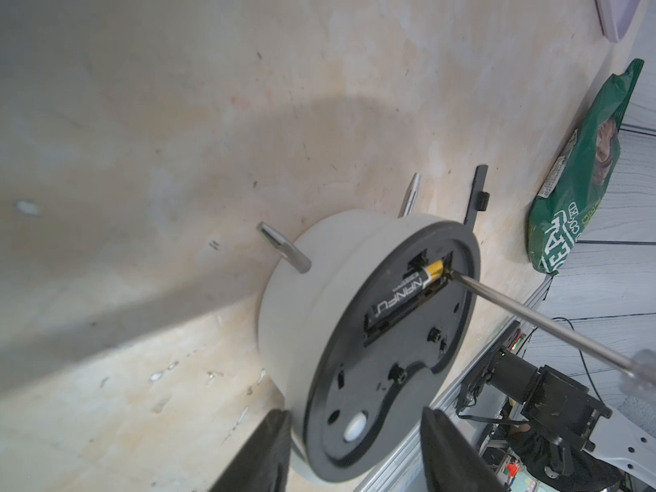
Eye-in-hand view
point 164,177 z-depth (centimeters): 9
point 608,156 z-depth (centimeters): 35
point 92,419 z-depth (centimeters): 10
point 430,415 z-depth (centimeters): 8
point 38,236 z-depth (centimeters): 8
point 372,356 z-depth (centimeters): 10
